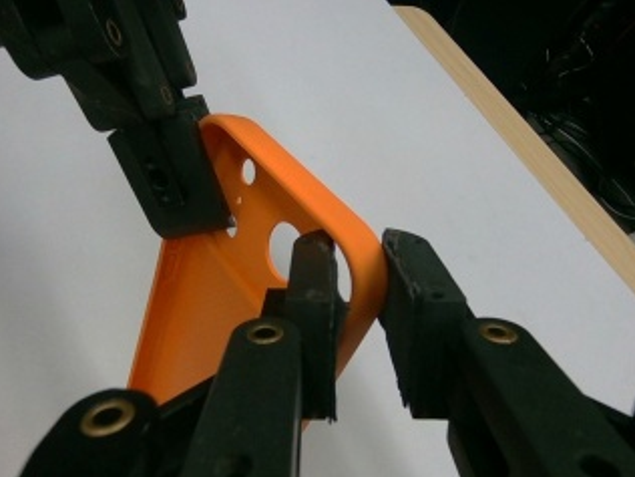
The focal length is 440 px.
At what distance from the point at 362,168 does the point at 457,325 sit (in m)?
0.308

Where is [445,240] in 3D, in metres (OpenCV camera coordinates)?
(0.104, 0.002, 0.353)

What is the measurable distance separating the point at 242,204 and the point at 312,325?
58 mm

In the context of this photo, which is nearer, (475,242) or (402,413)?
(402,413)

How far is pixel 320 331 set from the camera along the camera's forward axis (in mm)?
73

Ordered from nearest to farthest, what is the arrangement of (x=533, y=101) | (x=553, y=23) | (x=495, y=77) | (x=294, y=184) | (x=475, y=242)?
(x=294, y=184) → (x=475, y=242) → (x=553, y=23) → (x=495, y=77) → (x=533, y=101)

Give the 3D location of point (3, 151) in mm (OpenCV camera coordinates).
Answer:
(-201, -55, 279)

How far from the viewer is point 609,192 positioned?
1651mm

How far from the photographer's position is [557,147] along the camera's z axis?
1715 millimetres

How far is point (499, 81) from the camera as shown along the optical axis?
5.170 feet

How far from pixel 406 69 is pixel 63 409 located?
439mm

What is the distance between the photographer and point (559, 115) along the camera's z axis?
72.11 inches

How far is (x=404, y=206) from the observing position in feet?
1.188

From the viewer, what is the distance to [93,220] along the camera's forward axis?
0.271 m

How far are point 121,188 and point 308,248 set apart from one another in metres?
0.237

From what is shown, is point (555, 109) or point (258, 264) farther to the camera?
point (555, 109)

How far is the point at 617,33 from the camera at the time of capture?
1.661m

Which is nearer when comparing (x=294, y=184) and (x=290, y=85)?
(x=294, y=184)

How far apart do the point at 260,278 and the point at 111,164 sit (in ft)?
0.727

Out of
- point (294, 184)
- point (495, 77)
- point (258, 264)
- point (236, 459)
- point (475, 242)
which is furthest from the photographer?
point (495, 77)

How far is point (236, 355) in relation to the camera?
0.208ft

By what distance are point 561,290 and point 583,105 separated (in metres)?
1.857

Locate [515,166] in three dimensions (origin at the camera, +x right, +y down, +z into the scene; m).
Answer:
(0.201, -0.073, 0.441)
